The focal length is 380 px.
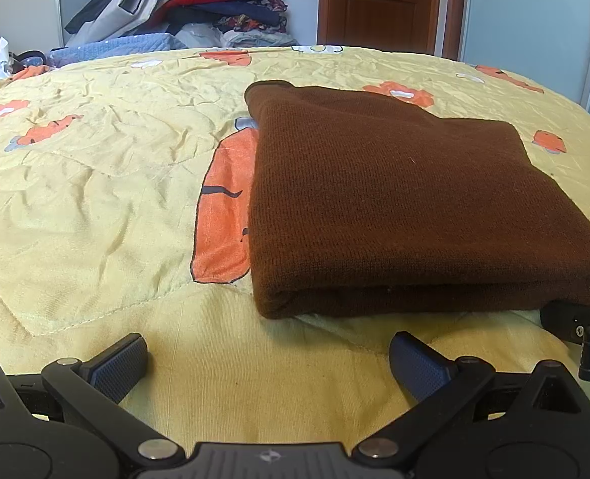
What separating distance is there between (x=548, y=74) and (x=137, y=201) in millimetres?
1264

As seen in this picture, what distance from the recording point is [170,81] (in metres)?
0.471

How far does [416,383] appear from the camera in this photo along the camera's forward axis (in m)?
0.116

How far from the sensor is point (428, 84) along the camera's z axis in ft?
1.741

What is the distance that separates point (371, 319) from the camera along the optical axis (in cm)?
16.3

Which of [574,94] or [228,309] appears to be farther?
[574,94]

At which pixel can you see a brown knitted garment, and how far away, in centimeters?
(400, 195), 17.5 centimeters

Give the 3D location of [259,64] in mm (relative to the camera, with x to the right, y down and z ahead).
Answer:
(-54, -285, 564)

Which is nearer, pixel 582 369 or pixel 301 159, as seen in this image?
pixel 582 369

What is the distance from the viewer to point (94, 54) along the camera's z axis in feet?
2.797

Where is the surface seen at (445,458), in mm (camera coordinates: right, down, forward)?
(27, 38, 54)

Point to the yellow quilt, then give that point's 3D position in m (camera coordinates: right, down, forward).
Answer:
[73, 215], at (-0.141, -0.016, 0.211)

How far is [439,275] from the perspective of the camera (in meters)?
0.144

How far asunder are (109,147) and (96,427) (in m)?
0.288

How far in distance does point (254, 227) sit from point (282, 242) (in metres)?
0.021

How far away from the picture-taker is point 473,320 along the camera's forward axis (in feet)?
0.535

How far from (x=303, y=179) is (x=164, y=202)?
0.098 meters

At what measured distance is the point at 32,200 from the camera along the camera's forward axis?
0.223 m

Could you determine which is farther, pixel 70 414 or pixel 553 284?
pixel 553 284
